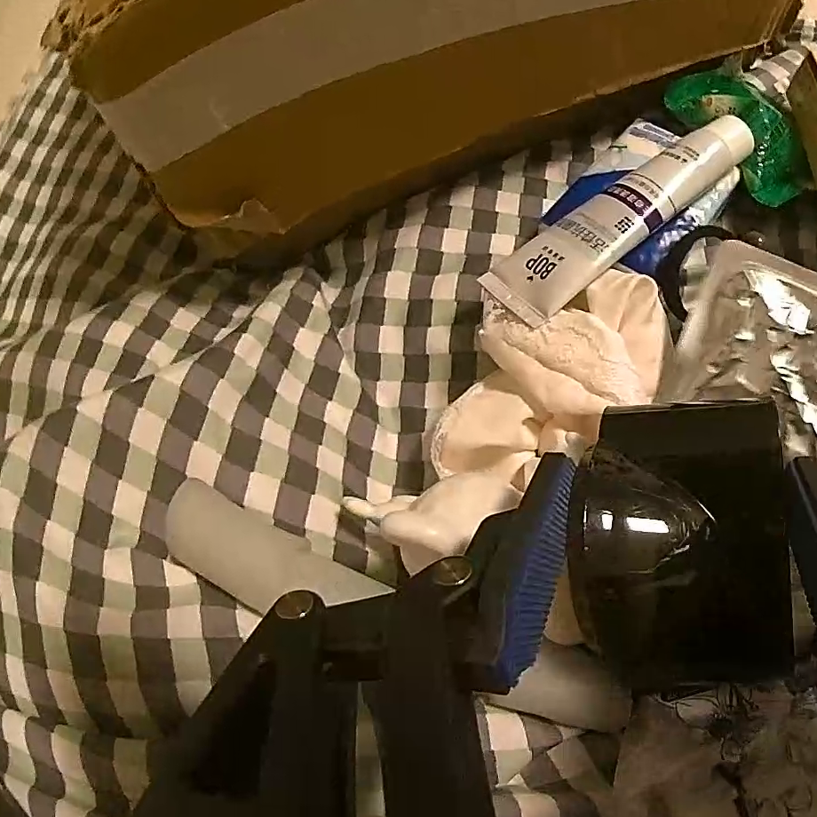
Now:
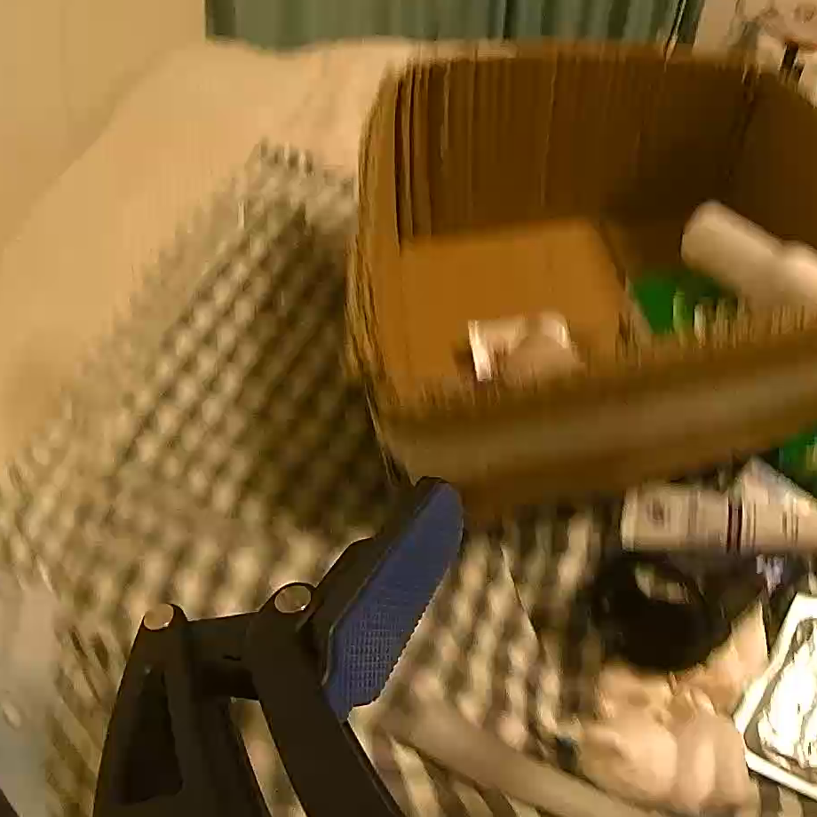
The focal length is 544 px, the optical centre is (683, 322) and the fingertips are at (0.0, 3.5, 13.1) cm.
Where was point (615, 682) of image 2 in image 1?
[455, 430]
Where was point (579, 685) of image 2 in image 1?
[424, 440]
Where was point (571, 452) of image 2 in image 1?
[338, 73]
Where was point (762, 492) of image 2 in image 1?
[651, 146]
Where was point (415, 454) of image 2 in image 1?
[126, 122]
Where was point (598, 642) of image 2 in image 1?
[443, 381]
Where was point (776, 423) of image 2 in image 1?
[643, 24]
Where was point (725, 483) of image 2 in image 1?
[604, 149]
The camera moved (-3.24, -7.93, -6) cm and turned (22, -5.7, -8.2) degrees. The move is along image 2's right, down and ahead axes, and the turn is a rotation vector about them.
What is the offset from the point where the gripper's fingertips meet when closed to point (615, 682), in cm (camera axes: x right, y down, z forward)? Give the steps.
In image 1: (455, 430)
Lens distortion: significant, but it mostly cancels in the depth
Without the rotation = (455, 430) rotated by (-22, 5.7, 8.2) degrees = (457, 631)
Disparity in x = 457 − 615 = -158 px
Pixels from centre = 457 − 683 = -226 px
Depth = (focal length × move right − pixels from centre × move ahead) / disparity = (544 × (-3.24) − (-226) × (-6)) / (-158) = (-1762.56 − 1356) / (-158) = -3118.56 / (-158) = 19.7 cm
Right of the camera ≈ -3.0 cm
Down from the camera ≈ 15.6 cm
Offset = (right, down, depth) − fingertips = (-3.0, 15.6, 19.7) − (0.0, 3.5, 13.1) = (-3.0, 12.1, 6.6) cm
Between the fingers? no
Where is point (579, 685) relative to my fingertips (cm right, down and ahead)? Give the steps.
In image 1: (424, 440)
Lens distortion: significant, but it mostly cancels in the depth
Without the rotation = (424, 440) rotated by (-22, 5.7, 8.2) degrees = (421, 637)
Disparity in x = 421 − 579 = -158 px
Pixels from centre = 421 − 683 = -262 px
Depth = (focal length × move right − pixels from centre × move ahead) / disparity = (544 × (-3.24) − (-262) × (-6)) / (-158) = (-1762.56 − 1572) / (-158) = -3334.56 / (-158) = 21.1 cm
Right of the camera ≈ -4.9 cm
Down from the camera ≈ 17.1 cm
Offset = (right, down, depth) − fingertips = (-4.9, 17.1, 21.1) − (0.0, 3.5, 13.1) = (-4.9, 13.6, 8.0) cm
Between the fingers? no
